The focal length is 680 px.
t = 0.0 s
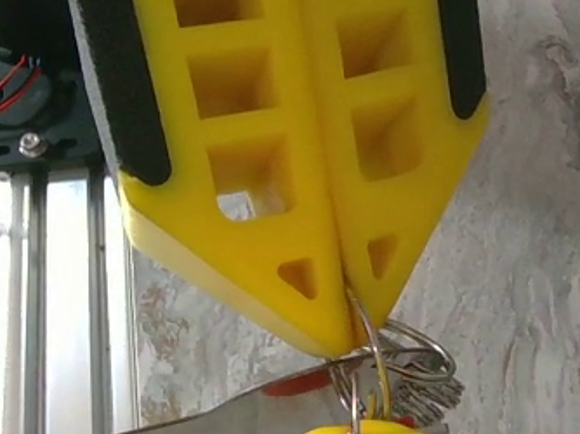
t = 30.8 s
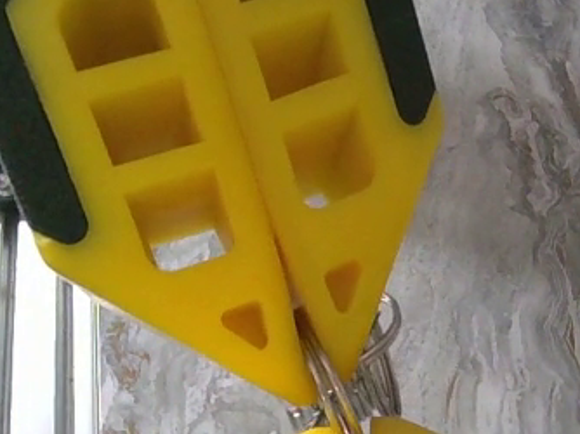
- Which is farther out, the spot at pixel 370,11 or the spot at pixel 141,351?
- the spot at pixel 141,351
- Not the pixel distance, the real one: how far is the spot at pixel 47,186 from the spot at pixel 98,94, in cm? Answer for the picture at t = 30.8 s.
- 1.1cm
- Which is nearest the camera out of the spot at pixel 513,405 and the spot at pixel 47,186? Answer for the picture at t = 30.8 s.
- the spot at pixel 47,186
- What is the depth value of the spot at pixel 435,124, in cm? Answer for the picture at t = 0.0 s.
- 9.0cm
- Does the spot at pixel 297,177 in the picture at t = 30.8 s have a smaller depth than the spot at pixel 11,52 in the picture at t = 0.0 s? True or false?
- true
